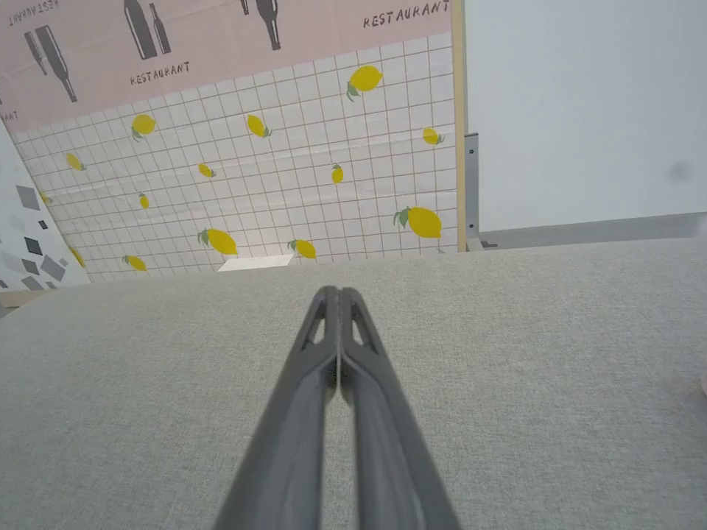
- camera range to the surface at 54,136: 96 cm
- depth at the surface at 202,227: 104 cm
- the surface at 252,51 depth value: 80 cm
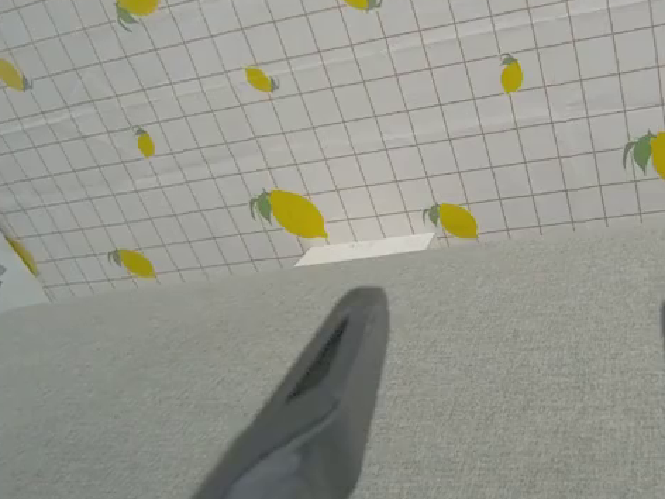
- camera range to the surface at 599,68: 83 cm
- depth at the surface at 600,54: 82 cm
- the surface at 9,37 depth value: 116 cm
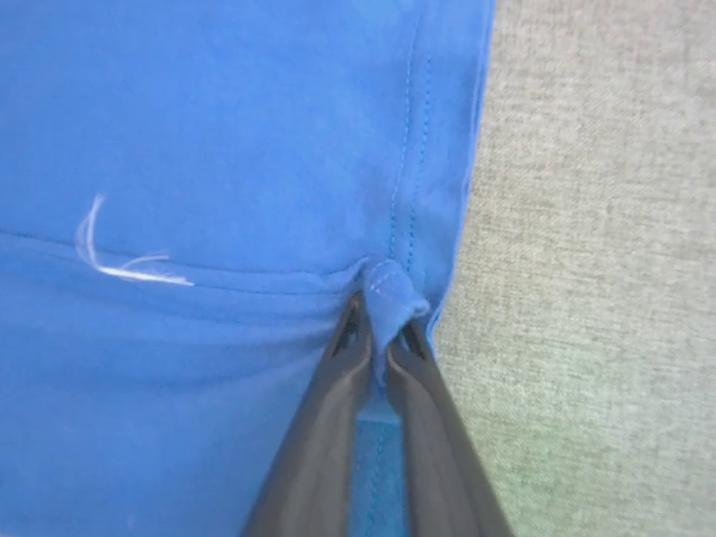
- camera range to the hem at 397,293: 9 cm
- depth at the surface at 375,19: 10 cm
- the surface at 271,68 depth value: 10 cm
